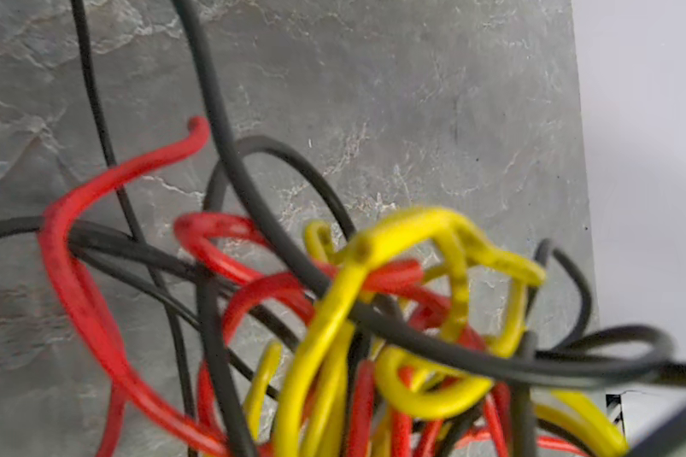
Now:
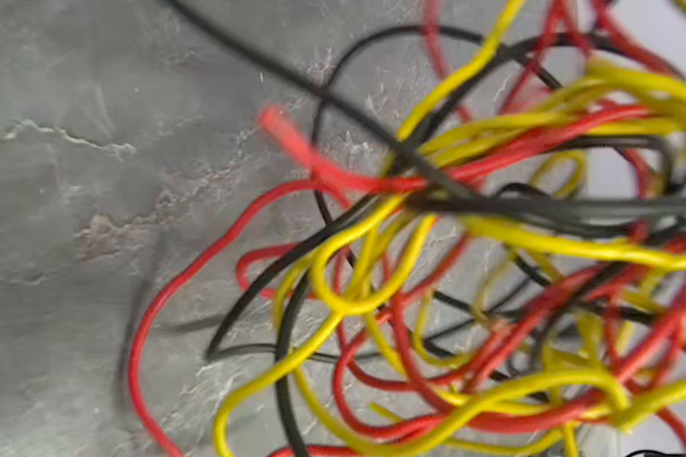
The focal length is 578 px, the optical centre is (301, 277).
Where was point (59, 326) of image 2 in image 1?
[149, 337]
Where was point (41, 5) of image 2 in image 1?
[150, 81]
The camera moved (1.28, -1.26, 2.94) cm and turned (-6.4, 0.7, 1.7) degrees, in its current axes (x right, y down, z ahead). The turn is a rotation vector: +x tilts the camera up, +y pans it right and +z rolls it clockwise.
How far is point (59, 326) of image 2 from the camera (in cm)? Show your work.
Same point in image 1: (149, 337)
Lens distortion: small
Without the rotation = (149, 337) rotated by (6.4, -0.7, -1.7) degrees = (143, 277)
Shift in x = 143 - 59 = 84 px
Pixels from centre = 143 - 301 = -158 px
Depth = (focal length * move right - pixels from centre * move ahead) / shift = (578 * 1.28 - (-158) * 2.94) / 84 = (739.84 - (-464.52)) / 84 = 1204.36 / 84 = 14.3 cm
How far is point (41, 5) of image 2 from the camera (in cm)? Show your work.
Same point in image 1: (150, 81)
Lens distortion: small, but non-square pixels can throw off triangulation
Estimated depth: about 14.1 cm
